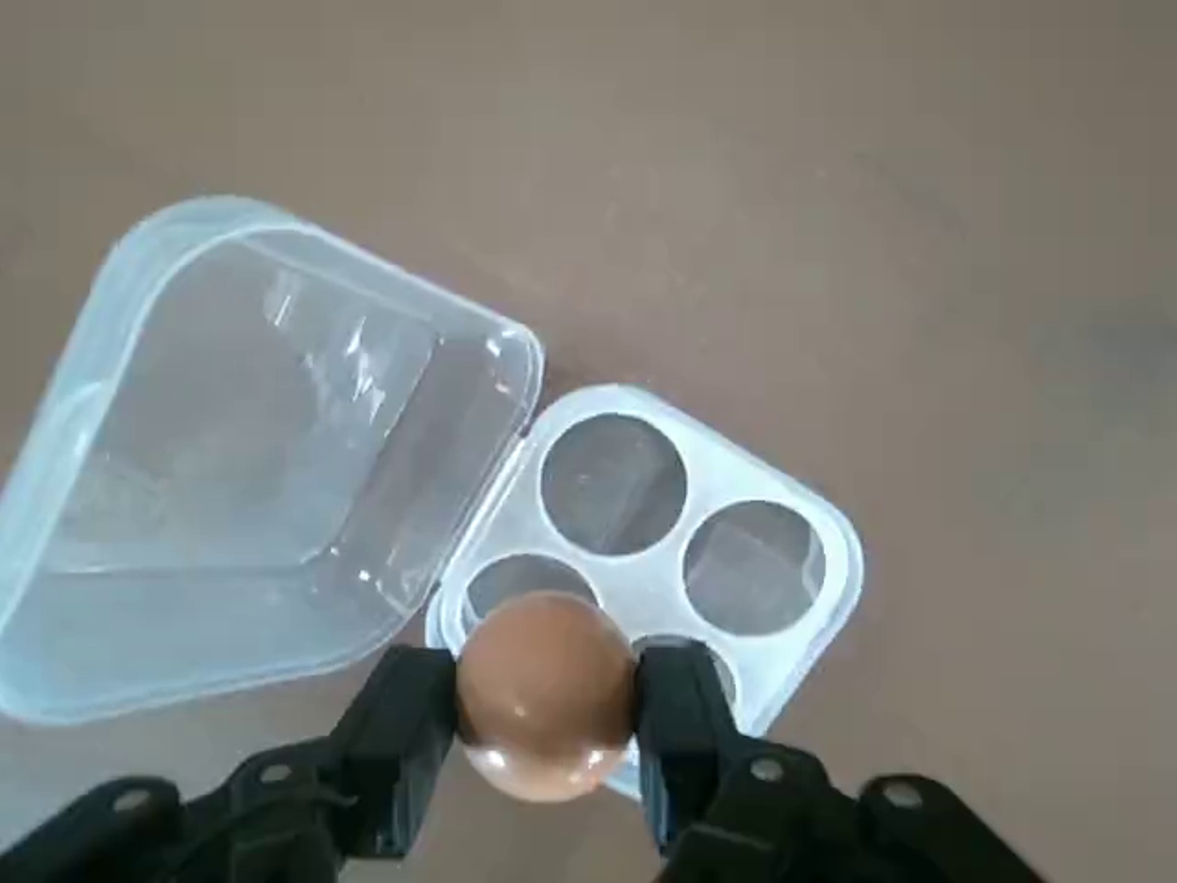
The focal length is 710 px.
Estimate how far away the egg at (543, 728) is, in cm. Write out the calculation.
Physical size ≈ 3.7 cm
Opposite edges: (541, 801), (549, 593)
Apparent size = √((549 - 541)² + (801 - 593)²) = 208 px
Distance = focal length × physical size / apparent size = 710 × 3.7 / 208 = 12.6 cm
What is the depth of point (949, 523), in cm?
22.9
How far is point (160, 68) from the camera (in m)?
0.208
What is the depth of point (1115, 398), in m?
0.221
